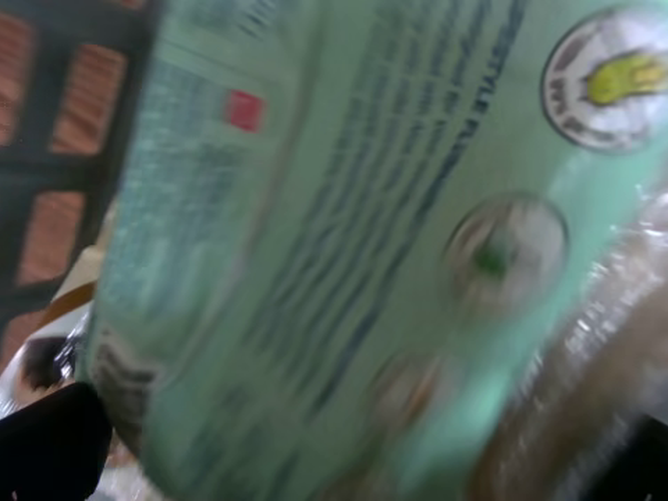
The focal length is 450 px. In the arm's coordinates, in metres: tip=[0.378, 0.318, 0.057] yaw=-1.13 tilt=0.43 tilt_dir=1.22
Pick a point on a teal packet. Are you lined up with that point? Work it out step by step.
Teal packet: at (398, 150)
Going straight down, the gripper lands at: (317, 411)
Error right in the picture ≈ 0.018 m
Error up in the picture ≈ 0.052 m
Picture right, in the arm's axes = (cos(yaw), sin(yaw)) = (cos(-1.13), sin(-1.13)) = (0.427, -0.904)
Picture up, in the arm's axes = (-sin(yaw), cos(yaw)) = (0.904, 0.427)
Move = error right × picture right + error up × picture up = 0.018 × (0.427, -0.904) + 0.052 × (0.904, 0.427) = (0.055, 0.006) m
New position = tip + move = (0.378, 0.318) + (0.055, 0.006) = (0.433, 0.324) m
Length of the move = √(0.055² + 0.006²) = 0.055 m
Lined up (within 0.02 m)? 0.055 ≥ 0.02, so no
